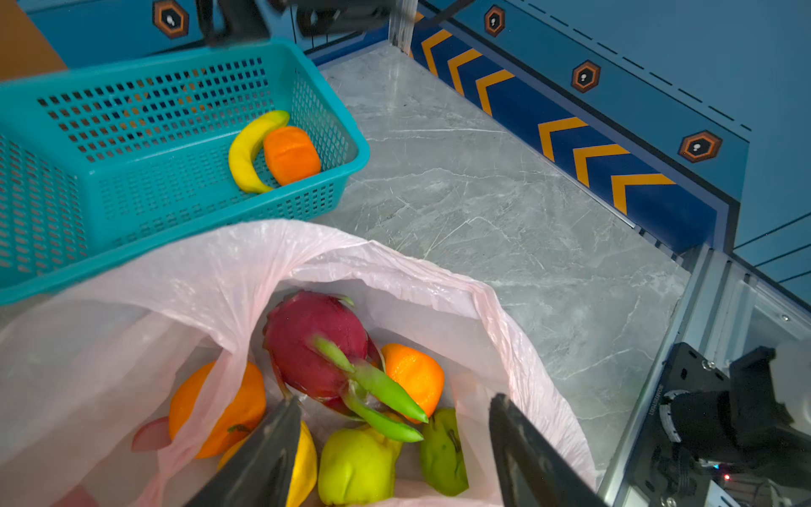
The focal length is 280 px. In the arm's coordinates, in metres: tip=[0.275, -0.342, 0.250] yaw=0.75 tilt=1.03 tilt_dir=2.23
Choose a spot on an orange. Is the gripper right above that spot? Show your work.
Orange: pixel (417, 377)
Going straight down, the gripper lands at: (361, 428)
Error right in the image ≈ 0.048 m
Error up in the image ≈ 0.037 m
Image right, in the arm's axes = (cos(yaw), sin(yaw)) = (cos(0.75), sin(0.75)) = (0.732, 0.682)
Image up, in the arm's axes = (-sin(yaw), cos(yaw)) = (-0.682, 0.732)
Move = error right × image right + error up × image up = 0.048 × (0.732, 0.682) + 0.037 × (-0.682, 0.732) = (0.010, 0.060) m
Target = tip + move = (0.275, -0.342) + (0.010, 0.060) = (0.285, -0.282) m
Distance to move = √(0.010² + 0.060²) = 0.061 m
Lined up (within 0.02 m)? 0.061 ≥ 0.02, so no
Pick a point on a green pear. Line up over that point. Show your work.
Green pear: pixel (355, 465)
Going straight down, the gripper lands at: (361, 428)
Error right in the image ≈ -0.004 m
Error up in the image ≈ -0.023 m
Image right, in the arm's axes = (cos(yaw), sin(yaw)) = (cos(0.75), sin(0.75)) = (0.732, 0.682)
Image up, in the arm's axes = (-sin(yaw), cos(yaw)) = (-0.682, 0.732)
Move = error right × image right + error up × image up = -0.004 × (0.732, 0.682) + (-0.023) × (-0.682, 0.732) = (0.013, -0.020) m
Target = tip + move = (0.275, -0.342) + (0.013, -0.020) = (0.288, -0.362) m
Distance to move = √(0.013² + (-0.020)²) = 0.024 m
Already lined up (within 0.02 m)? 0.024 ≥ 0.02, so no
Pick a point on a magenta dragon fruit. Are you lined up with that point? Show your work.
Magenta dragon fruit: pixel (316, 342)
Going straight down, the gripper lands at: (361, 428)
Error right in the image ≈ -0.044 m
Error up in the image ≈ 0.057 m
Image right, in the arm's axes = (cos(yaw), sin(yaw)) = (cos(0.75), sin(0.75)) = (0.732, 0.682)
Image up, in the arm's axes = (-sin(yaw), cos(yaw)) = (-0.682, 0.732)
Move = error right × image right + error up × image up = -0.044 × (0.732, 0.682) + 0.057 × (-0.682, 0.732) = (-0.071, 0.012) m
Target = tip + move = (0.275, -0.342) + (-0.071, 0.012) = (0.204, -0.330) m
Distance to move = √((-0.071)² + 0.012²) = 0.072 m
Lined up (within 0.02 m)? 0.072 ≥ 0.02, so no
